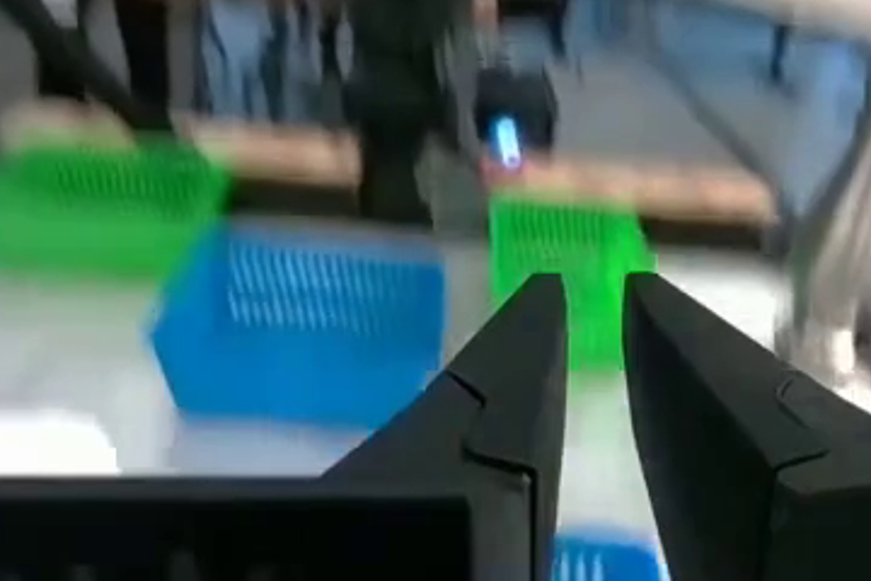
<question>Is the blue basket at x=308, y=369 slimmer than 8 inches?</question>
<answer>Yes.</answer>
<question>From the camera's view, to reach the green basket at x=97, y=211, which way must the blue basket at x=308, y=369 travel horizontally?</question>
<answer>left</answer>
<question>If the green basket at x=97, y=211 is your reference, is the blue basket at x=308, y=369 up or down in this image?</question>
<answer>down</answer>
